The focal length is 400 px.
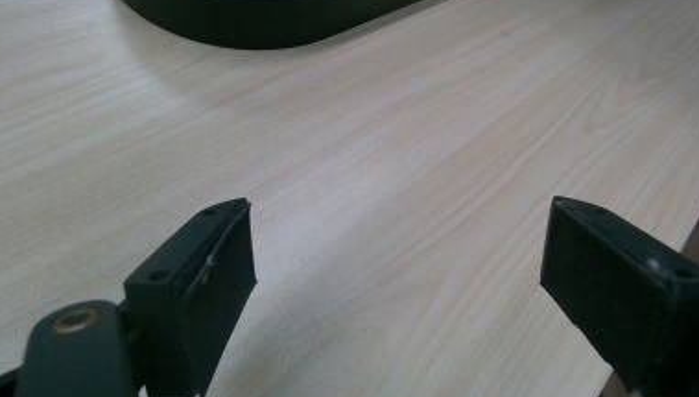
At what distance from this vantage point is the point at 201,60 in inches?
7.61

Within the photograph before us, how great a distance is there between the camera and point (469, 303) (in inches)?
6.20

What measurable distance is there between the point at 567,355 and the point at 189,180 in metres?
0.164

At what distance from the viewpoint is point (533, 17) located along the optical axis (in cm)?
27.2

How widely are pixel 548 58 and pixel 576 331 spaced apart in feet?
0.569

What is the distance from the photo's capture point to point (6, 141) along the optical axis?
0.155 m

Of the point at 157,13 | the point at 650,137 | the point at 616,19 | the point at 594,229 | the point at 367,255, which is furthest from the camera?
the point at 616,19

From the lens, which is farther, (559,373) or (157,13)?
(157,13)

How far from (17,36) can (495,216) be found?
0.228 m

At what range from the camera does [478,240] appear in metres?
0.173

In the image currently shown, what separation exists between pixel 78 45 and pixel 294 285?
0.149 meters

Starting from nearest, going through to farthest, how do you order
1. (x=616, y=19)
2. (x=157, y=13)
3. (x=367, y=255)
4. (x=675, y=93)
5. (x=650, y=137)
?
(x=367, y=255)
(x=157, y=13)
(x=650, y=137)
(x=675, y=93)
(x=616, y=19)

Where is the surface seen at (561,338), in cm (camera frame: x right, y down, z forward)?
(8.5, 5.6, 15.7)

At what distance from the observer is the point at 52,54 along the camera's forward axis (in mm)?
178

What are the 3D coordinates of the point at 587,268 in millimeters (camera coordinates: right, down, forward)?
(48, 14, 80)

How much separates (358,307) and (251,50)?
5.41 inches

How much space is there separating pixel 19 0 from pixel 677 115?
1.214ft

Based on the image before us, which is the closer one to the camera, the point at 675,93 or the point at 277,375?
the point at 277,375

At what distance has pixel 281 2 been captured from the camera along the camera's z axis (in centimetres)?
18.4

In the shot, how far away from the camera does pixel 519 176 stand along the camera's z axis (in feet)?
0.642

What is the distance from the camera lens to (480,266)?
0.166 m

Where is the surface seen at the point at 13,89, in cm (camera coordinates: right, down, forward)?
(-13.7, -4.5, 16.6)

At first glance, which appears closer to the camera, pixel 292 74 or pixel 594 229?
pixel 594 229
